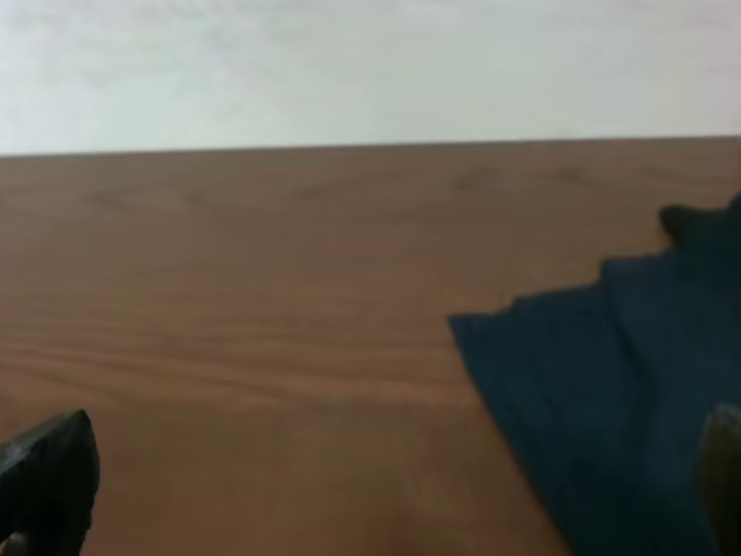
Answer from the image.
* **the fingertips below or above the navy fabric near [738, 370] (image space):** below
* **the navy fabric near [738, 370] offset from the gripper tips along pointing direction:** 18.8 cm
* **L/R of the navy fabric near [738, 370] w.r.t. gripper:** right
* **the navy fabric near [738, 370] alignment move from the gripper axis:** 17.9 cm right, 12.4 cm down
